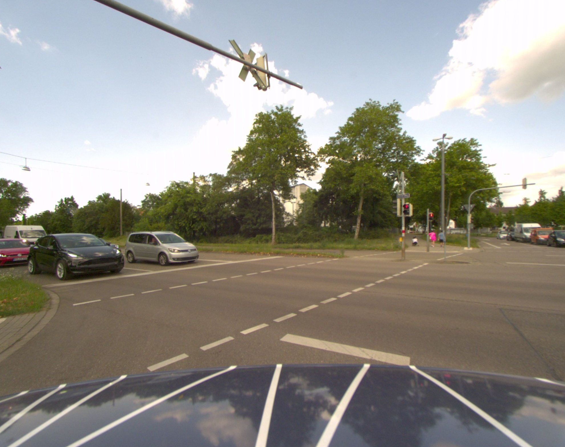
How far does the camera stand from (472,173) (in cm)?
3077

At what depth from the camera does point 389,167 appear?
81.5 ft

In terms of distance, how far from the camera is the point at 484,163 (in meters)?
32.6

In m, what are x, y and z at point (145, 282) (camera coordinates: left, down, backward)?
(4.68, 2.03, -8.71)

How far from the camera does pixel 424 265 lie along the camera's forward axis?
11.8m

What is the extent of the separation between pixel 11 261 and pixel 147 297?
11.4 meters

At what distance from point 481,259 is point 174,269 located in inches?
627

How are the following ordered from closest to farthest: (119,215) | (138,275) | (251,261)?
(138,275) → (251,261) → (119,215)

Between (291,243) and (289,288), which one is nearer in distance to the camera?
(289,288)

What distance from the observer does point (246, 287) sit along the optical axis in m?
7.68

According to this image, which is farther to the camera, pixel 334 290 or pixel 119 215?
pixel 119 215

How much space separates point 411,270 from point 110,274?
11858 millimetres

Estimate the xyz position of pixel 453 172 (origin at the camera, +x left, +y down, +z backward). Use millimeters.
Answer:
(-20909, -6150, -32365)

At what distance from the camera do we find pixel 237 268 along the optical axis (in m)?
11.5

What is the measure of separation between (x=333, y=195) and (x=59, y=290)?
2970 cm

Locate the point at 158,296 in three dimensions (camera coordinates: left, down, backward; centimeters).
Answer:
(331, 195, -678)

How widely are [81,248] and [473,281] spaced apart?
1421cm

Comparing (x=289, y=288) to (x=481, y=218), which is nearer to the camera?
(x=289, y=288)

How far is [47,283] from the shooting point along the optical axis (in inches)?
359

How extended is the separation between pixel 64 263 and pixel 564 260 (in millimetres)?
22520

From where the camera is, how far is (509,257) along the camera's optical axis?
15.8m

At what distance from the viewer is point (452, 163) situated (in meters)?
32.5

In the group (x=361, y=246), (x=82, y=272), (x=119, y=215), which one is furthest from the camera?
(x=119, y=215)
